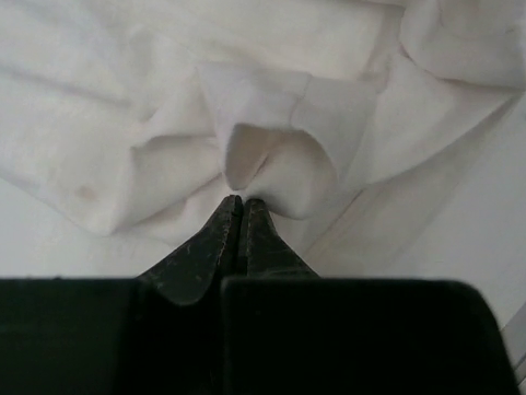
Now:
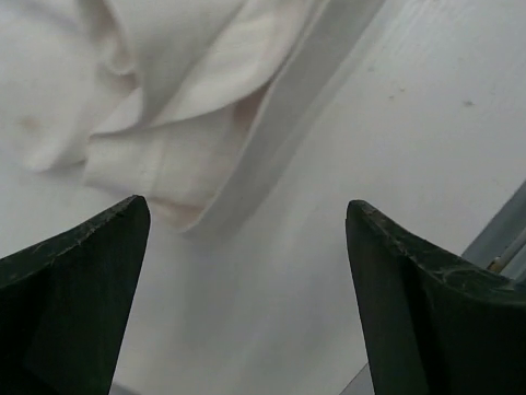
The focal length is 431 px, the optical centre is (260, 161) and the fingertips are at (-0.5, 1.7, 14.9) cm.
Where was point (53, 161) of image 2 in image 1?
[112, 224]
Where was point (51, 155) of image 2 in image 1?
[108, 221]
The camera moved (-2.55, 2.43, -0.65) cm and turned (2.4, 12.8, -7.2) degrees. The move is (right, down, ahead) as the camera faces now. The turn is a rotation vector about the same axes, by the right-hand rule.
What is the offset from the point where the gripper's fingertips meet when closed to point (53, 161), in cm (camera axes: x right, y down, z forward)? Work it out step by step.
Match in image 1: (112, 224)
Lens distortion: small
With the camera's turn undone = (112, 224) rotated by (-2.4, -12.8, 7.2) degrees = (-17, 223)
Disparity in x = -17 − 53 = -70 px
Pixels from centre = -17 − 260 = -277 px
Depth = (focal length × move right − pixels from centre × move ahead) ÷ disparity = (431 × (-2.55) − (-277) × (-0.65)) ÷ (-70) = (-1099.05 − 180.05) ÷ (-70) = -1279.1 ÷ (-70) = 18.3 cm
Right of the camera = (x − centre x) × depth ÷ focal length = (53 − 260) × 18.3 ÷ 431 = -8.8 cm
Down from the camera = (y − centre y) × depth ÷ focal length = (161 − 161) × 18.3 ÷ 431 = 0.0 cm
Offset = (right, down, depth) − fingertips = (-8.8, 0.0, 18.3) − (-0.5, 1.7, 14.9) = (-8.3, -1.7, 3.4) cm
Is that point where the fingertips would close? no
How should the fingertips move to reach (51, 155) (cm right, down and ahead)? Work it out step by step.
Match in image 1: (108, 221)
Lens distortion: small
With the camera's turn undone = (108, 221) rotated by (-2.4, -12.8, 7.2) degrees = (-22, 219)
Disparity in x = -22 − 51 = -73 px
Pixels from centre = -22 − 260 = -282 px
Depth = (focal length × move right − pixels from centre × move ahead) ÷ disparity = (431 × (-2.55) − (-282) × (-0.65)) ÷ (-73) = (-1099.05 − 183.3) ÷ (-73) = -1282.35 ÷ (-73) = 17.6 cm
Right of the camera = (x − centre x) × depth ÷ focal length = (51 − 260) × 17.6 ÷ 431 = -8.5 cm
Down from the camera = (y − centre y) × depth ÷ focal length = (155 − 161) × 17.6 ÷ 431 = -0.2 cm
Offset = (right, down, depth) − fingertips = (-8.5, -0.2, 17.6) − (-0.5, 1.7, 14.9) = (-8.0, -1.9, 2.7) cm
Is that point where the fingertips would close? no
